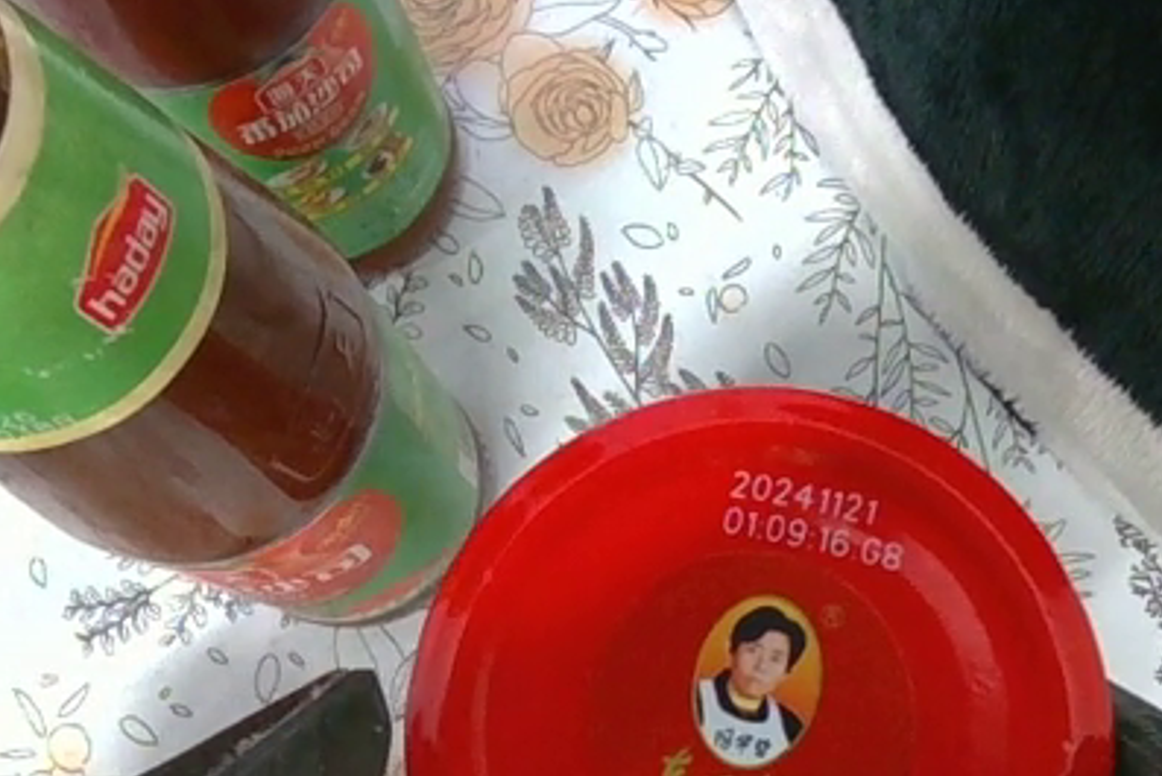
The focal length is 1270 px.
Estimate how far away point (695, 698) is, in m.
0.117
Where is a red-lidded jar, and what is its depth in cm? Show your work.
Pixel: (765, 698)
Endpoints: (408, 743), (1110, 743)
Span in pixels = 1110 - 408 = 702 px
True span ≈ 6.5 cm
Distance = focal length × true span / span in pixels = 1270 × 6.5 / 702 = 11.8 cm
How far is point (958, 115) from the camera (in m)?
0.184
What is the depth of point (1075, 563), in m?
0.254
